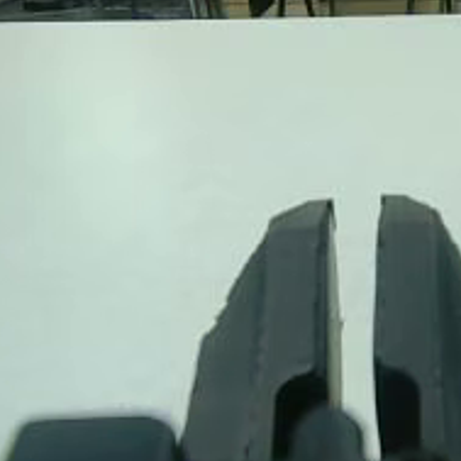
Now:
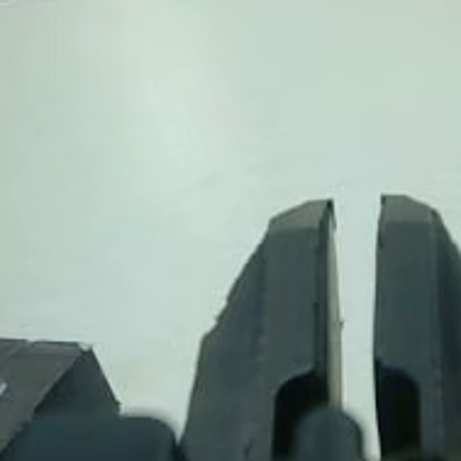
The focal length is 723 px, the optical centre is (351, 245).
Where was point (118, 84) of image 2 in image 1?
[45, 134]
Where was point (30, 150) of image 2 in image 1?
out of view
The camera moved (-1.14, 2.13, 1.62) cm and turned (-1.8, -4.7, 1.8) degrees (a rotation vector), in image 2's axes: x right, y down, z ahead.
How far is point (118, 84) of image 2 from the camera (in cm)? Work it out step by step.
Same point in image 1: (45, 134)
Lens distortion: small
Corrected for the turn = (45, 134) rotated by (1.8, 4.7, -1.8) degrees = (108, 123)
Parallax in y = 123 - 84 = 39 px
Pixels from centre = 123 - 245 = -122 px
Depth = (focal length * move down - pixels from centre * move ahead) / parallax = (723 * 2.13 - (-122) * 1.62) / 39 = (1539.99 - (-197.64)) / 39 = 1737.63 / 39 = 44.6 cm
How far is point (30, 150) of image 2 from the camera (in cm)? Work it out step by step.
Same point in image 1: out of view, so can't triangulate
Estimated depth: about 38.3 cm
